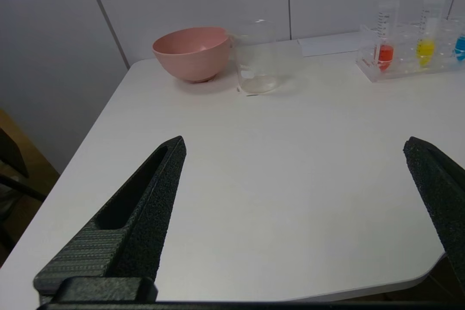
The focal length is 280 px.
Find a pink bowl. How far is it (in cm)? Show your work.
Pixel: (194, 61)
Edge pixels: (159, 61), (229, 49)
Apparent span = sqrt((229 - 159)^2 + (61 - 49)^2) = 71 px
Real span: about 12.7 cm
Depth = focal length * real span / apparent span = 280 * 12.7 / 71 = 50.1 cm
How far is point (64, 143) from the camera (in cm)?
87.5
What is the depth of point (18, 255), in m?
0.30
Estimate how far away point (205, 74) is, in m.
0.52
